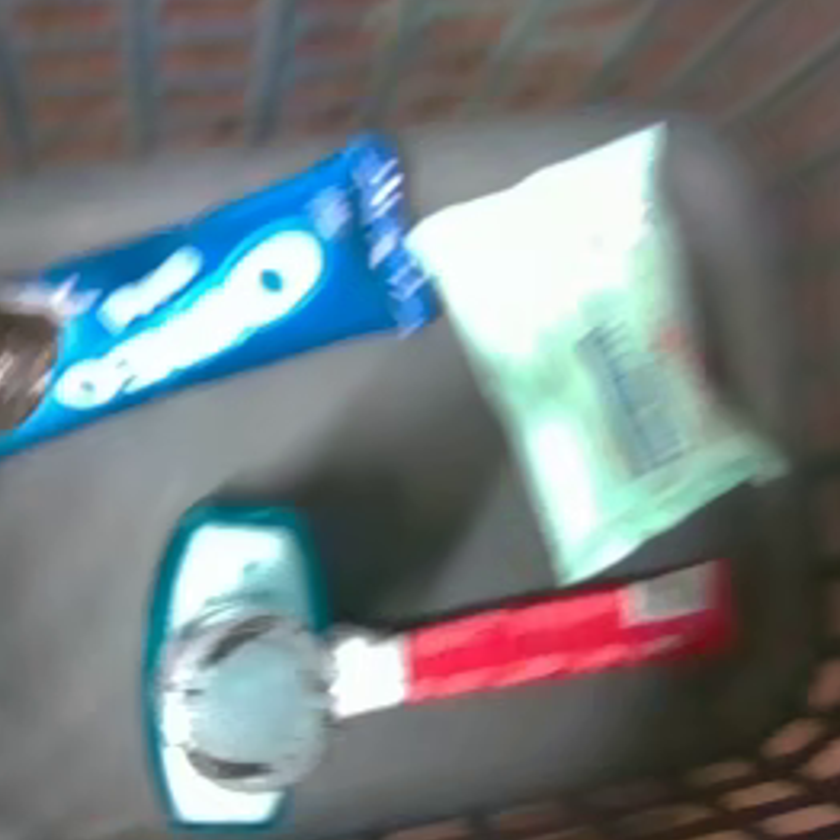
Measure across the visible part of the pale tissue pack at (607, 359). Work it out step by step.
True size ≈ 12.5 cm
Edges: (533, 177), (675, 524)
Apparent size = √((675 − 533)² + (524 − 177)²) = 375 px
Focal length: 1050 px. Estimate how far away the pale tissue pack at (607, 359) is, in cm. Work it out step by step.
Depth = focal length × true size ÷ apparent size = 1050 × 12.5 ÷ 375 = 35.0 cm
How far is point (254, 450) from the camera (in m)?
0.351
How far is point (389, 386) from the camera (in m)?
0.356
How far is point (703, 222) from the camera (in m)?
0.366
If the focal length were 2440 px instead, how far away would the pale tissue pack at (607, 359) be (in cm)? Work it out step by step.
Depth = focal length × true size ÷ apparent size = 2440 × 12.5 ÷ 375 = 81.3 cm
